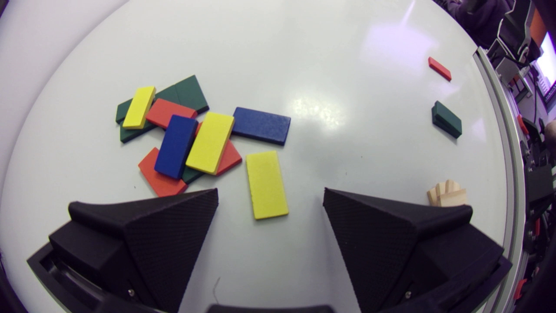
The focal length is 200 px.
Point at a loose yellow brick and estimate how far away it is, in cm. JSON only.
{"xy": [266, 185], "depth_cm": 12.0}
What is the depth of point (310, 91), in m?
0.16
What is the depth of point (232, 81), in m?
0.17
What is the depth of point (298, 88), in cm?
16.1
